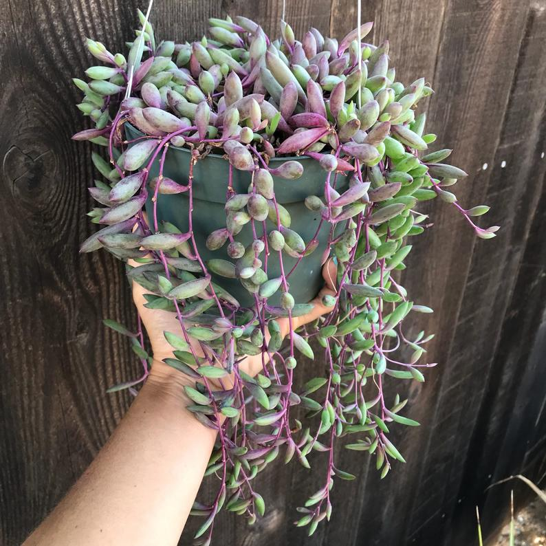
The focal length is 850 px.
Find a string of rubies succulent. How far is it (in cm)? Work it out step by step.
Position in the image: (366, 247)
Endpoints: (230, 20), (329, 516)
Size in the image = √((329 - 230)² + (516 - 20)²) = 506 px
Real size ≈ 39.0 cm
Depth = focal length × real size / size in the image = 850 × 39.0 / 506 = 65.5 cm
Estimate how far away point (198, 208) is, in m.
0.647
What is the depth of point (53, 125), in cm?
74.8
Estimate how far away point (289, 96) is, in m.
0.617
